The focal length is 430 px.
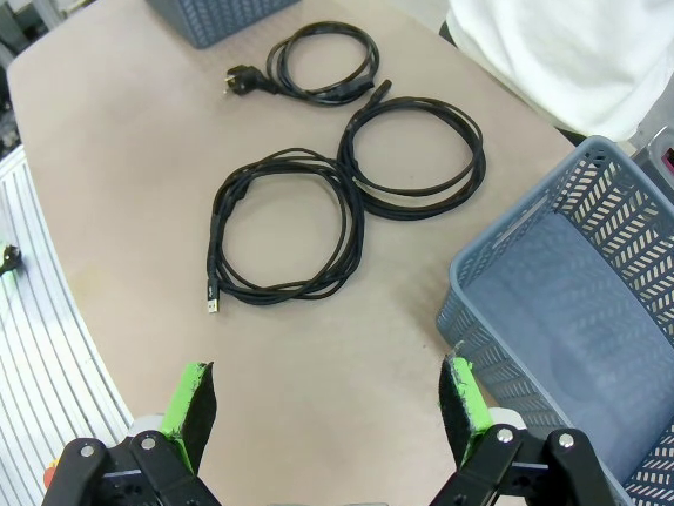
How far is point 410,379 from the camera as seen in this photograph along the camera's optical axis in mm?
381

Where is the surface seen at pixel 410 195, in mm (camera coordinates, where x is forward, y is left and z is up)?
(434, -76, 60)

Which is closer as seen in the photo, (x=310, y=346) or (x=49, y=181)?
(x=310, y=346)

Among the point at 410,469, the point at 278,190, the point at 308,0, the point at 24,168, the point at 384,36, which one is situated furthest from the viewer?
the point at 24,168

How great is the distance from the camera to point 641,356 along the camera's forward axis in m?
0.37

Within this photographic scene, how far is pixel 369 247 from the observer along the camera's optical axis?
433mm

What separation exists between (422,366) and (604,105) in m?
0.39

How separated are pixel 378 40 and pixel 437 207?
285 millimetres

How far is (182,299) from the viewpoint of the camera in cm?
42.0

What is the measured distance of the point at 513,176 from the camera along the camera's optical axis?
18.04 inches

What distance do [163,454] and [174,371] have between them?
0.34 metres

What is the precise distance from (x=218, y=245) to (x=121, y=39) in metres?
0.47

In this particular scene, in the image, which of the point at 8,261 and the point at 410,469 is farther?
the point at 8,261

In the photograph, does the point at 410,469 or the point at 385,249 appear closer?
the point at 410,469

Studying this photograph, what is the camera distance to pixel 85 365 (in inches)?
21.06

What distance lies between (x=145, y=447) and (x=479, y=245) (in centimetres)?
26.6

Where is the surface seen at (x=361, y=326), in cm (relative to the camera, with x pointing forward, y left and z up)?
(40.2, -2.3, -7.1)

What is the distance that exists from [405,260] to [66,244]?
406 millimetres

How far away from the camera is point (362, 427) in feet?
1.20

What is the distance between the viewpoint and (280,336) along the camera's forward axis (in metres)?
0.40

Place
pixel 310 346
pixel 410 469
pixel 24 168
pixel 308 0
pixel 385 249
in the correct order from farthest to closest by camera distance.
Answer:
pixel 24 168 > pixel 308 0 > pixel 385 249 > pixel 310 346 > pixel 410 469

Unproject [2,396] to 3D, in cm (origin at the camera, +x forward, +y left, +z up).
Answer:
(51.3, 54.9, -23.8)

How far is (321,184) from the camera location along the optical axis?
0.46 m
